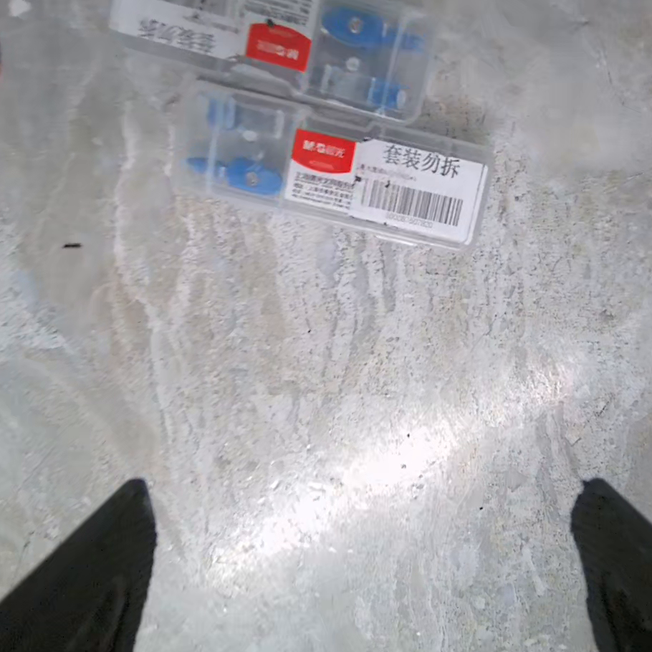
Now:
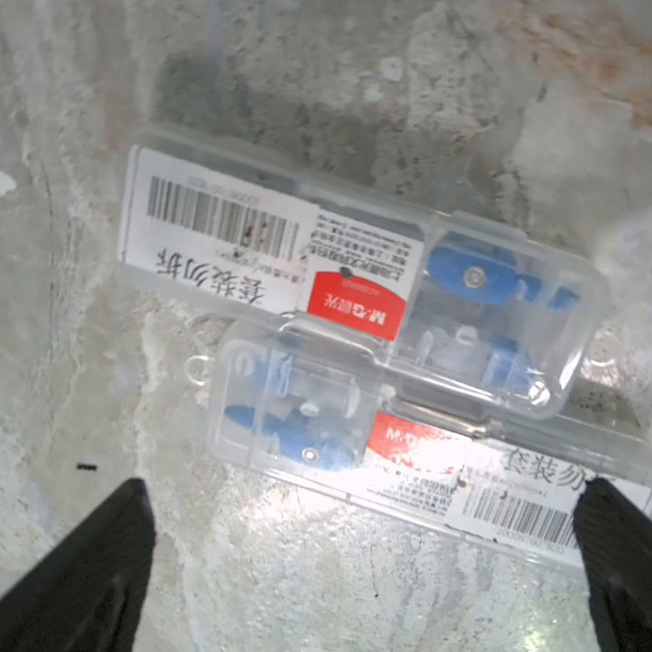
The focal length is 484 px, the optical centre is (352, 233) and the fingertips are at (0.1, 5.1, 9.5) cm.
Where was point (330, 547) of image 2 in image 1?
[271, 290]
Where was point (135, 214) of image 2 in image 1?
out of view
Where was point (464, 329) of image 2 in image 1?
[351, 60]
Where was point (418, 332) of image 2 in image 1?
[321, 69]
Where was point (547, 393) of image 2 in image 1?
[410, 105]
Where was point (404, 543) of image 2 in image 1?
[328, 277]
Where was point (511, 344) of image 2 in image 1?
[383, 73]
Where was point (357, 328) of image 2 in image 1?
[280, 64]
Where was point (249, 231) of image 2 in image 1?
out of view
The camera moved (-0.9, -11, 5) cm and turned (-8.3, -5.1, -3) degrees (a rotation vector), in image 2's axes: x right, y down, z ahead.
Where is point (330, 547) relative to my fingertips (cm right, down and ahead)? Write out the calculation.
Same point in image 1: (271, 290)
Lens distortion: small
Without the rotation = (271, 290) rotated by (8.3, 5.1, 3) degrees = (314, 216)
Disparity in y = 216 - 547 = -331 px
Pixels from centre = 216 - 233 = -17 px
Depth = (focal length * move down - pixels from centre * move ahead) / disparity = (484 * (-11) - (-17) * 5) / (-331) = (-5324 - (-85)) / (-331) = -5239 / (-331) = 15.8 cm
Right of the camera: about -0.7 cm
Down from the camera: about 9.6 cm
Offset = (right, down, depth) - fingertips = (-0.7, 9.6, 15.8) - (0.1, 5.1, 9.5) = (-0.8, 4.5, 6.3) cm
Between the fingers? no
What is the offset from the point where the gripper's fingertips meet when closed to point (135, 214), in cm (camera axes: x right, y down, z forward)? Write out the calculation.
Same point in image 1: out of view, so can't triangulate
Depth by eye: about 12.5 cm
Right of the camera = (x - centre x) * depth / focal length = (135 - 352) * 12.5 / 484 = -5.6 cm
Down from the camera = (y - centre y) * depth / focal length = (214 - 233) * 12.5 / 484 = -0.5 cm
Offset = (right, down, depth) - fingertips = (-5.6, -0.5, 12.5) - (0.1, 5.1, 9.5) = (-5.7, -5.6, 3.0) cm
Between the fingers? no
